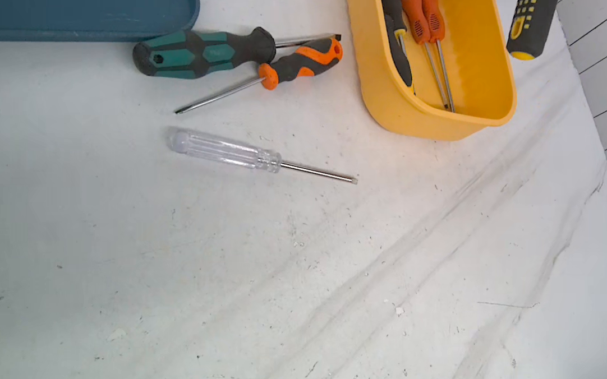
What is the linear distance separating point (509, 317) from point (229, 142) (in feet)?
1.047

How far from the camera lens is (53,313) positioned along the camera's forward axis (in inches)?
9.20

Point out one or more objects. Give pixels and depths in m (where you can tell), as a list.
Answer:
- clear-handled screwdriver [226, 151]
- black-and-yellow screwdriver [533, 8]: 0.229 m

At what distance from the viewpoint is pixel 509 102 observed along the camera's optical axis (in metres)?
0.359

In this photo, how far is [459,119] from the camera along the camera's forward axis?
0.321m

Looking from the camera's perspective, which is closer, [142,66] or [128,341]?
[128,341]

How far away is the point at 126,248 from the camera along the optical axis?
256mm

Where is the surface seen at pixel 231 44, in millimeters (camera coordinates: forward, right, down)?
(300, -48, -99)

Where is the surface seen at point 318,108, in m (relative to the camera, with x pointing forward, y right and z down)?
(0.344, 0.017, -0.066)

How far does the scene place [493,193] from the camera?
1.327 feet

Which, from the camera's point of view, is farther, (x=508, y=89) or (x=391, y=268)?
(x=508, y=89)

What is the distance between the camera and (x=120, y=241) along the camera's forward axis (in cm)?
25.7

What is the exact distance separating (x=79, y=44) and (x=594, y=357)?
0.582 meters

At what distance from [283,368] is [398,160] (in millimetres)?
206

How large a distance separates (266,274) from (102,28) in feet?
0.628

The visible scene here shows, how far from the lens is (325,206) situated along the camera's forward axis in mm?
318

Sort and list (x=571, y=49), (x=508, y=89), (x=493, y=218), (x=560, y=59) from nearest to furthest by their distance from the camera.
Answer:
(x=508, y=89) → (x=493, y=218) → (x=560, y=59) → (x=571, y=49)

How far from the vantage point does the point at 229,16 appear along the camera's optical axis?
336 mm
